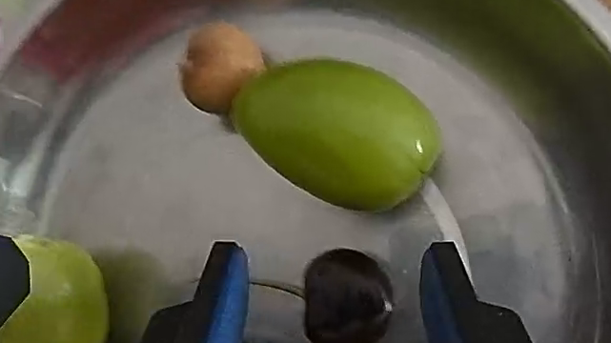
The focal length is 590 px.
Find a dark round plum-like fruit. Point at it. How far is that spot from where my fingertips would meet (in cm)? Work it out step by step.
Where the fingertips would meet: pixel (333, 271), depth: about 12.9 cm
Dark round plum-like fruit: pixel (350, 295), depth: about 14.2 cm
Ahead = object depth - fingertip depth = 14.2 - 12.9 = 1.3 cm
Right of the fingertips: about 0.4 cm
Down from the fingertips: about 1.0 cm
Straight-line distance = sqrt(ahead^2 + right^2 + down^2) = sqrt(1.3^2 + 0.4^2 + 1.0^2) = 1.7 cm
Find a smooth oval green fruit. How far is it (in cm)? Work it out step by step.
Pixel: (334, 128)
Opposite edges: (259, 75), (420, 182)
Size in pixels = sqrt((420 - 259)^2 + (182 - 75)^2) = 193 px
True size: about 5.0 cm
Distance = focal length * true size / size in pixels = 590 * 5.0 / 193 = 15.3 cm
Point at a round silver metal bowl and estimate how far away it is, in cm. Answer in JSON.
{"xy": [567, 184], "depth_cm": 15.2}
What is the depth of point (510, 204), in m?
0.158
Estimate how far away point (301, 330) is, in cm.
16.4
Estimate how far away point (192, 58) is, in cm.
16.9
